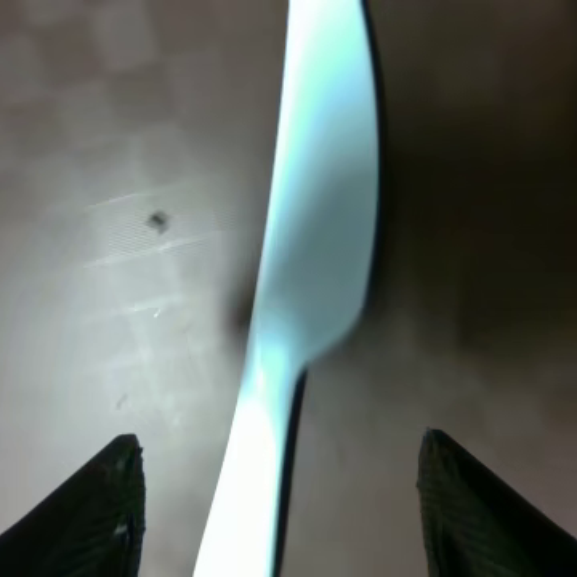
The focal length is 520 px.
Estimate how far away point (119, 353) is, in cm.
12.6
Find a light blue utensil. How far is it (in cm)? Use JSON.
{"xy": [322, 213], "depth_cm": 11.0}
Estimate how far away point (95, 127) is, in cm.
11.0
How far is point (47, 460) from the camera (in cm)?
13.9
